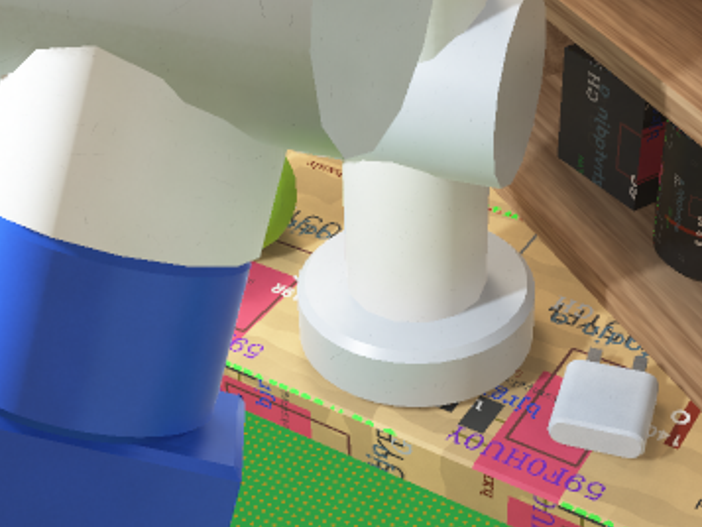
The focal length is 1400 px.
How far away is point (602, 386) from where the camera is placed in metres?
0.656

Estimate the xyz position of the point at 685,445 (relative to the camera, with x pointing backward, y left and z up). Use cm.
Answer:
(-64.7, -15.3, -8.3)

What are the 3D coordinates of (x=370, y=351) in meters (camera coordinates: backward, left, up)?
(-0.655, -0.009, -0.041)

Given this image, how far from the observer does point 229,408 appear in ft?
1.194

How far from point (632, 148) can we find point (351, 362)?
0.205 meters

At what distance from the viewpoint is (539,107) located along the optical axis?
0.860 meters

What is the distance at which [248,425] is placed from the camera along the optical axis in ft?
6.257

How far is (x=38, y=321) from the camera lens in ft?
1.015

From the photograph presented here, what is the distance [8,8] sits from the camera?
0.296 meters

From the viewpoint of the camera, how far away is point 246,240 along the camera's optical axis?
323 millimetres

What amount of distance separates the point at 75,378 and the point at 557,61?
0.626 m

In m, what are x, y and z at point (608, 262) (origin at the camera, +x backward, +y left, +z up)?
(-0.733, -0.135, 0.001)

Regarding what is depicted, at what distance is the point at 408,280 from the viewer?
653mm

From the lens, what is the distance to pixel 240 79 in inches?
11.32
